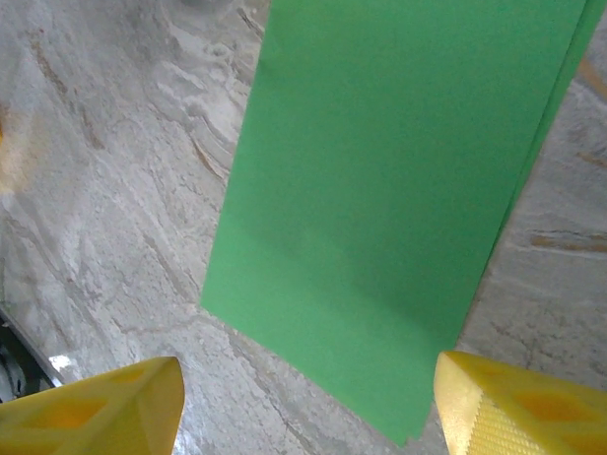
(1) How far from the camera would you say the spot at pixel (229, 428) is?
[A] 9.3 cm [B] 16.8 cm
Solution: [B]
(2) I want to know how far the spot at pixel (551, 197) is from the camera.
[A] 9.3 cm [B] 19.3 cm [C] 6.5 cm [D] 13.4 cm
Solution: [A]
(3) What depth does the camera see the spot at pixel (88, 143) at?
[A] 10.5 cm [B] 22.2 cm
Solution: [B]
(4) Find the distance between the spot at pixel (195, 384) and the camera.
[A] 18.0 cm [B] 9.8 cm
Solution: [A]
(5) Who is nearer to the camera, the spot at pixel (224, 42) or the spot at pixel (603, 79)?
[A] the spot at pixel (603, 79) [B] the spot at pixel (224, 42)
Solution: [A]
(6) Under 50 cm from the camera, the spot at pixel (95, 153)?
[A] Yes [B] No
Solution: [A]
